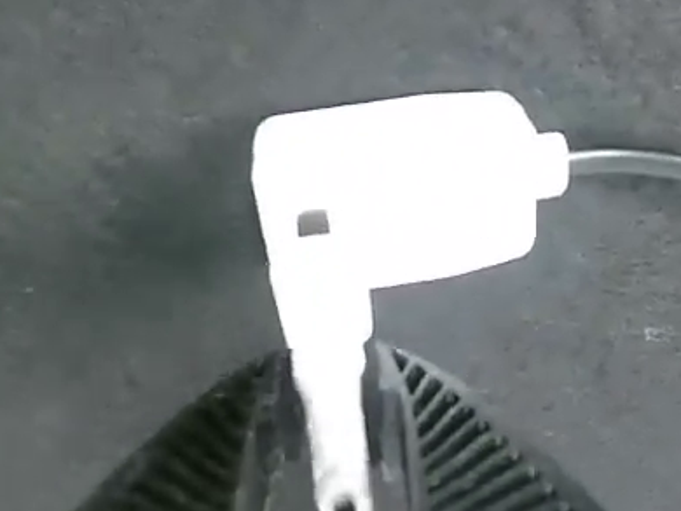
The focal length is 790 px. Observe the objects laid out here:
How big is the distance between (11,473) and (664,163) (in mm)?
153

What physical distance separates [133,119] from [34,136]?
0.056 ft

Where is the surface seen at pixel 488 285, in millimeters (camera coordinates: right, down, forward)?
(31, 6, 167)

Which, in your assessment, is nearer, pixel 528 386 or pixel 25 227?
pixel 25 227

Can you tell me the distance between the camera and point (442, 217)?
0.425ft

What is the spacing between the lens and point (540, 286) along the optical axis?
0.554ft

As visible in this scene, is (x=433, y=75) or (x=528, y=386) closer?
(x=433, y=75)

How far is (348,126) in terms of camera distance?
5.18 inches

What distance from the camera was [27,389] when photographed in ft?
0.55

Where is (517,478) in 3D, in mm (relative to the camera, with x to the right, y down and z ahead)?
(22, 27, 95)

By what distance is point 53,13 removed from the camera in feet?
0.43

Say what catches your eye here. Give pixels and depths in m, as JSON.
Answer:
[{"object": "plug", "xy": [330, 361], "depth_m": 0.126}, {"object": "socket", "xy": [397, 187], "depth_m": 0.125}]

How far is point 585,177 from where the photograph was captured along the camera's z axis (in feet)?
0.51

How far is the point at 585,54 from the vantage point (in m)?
0.14

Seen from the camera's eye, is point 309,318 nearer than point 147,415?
Yes

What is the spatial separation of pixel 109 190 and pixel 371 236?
5.2cm

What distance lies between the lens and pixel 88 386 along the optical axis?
169mm

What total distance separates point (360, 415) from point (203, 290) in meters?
0.05
